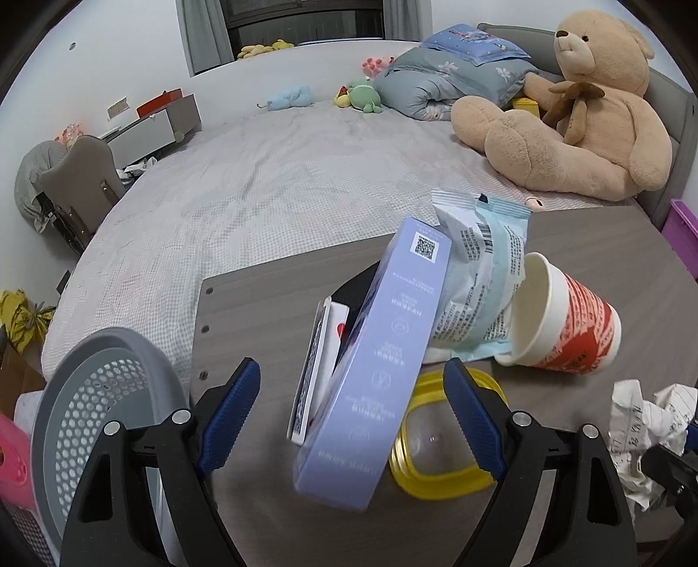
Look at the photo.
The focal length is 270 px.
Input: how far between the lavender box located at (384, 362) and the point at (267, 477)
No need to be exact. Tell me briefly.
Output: roughly 4 in
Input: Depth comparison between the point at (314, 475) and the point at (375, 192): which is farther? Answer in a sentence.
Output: The point at (375, 192) is the more distant one.
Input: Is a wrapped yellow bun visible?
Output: No.
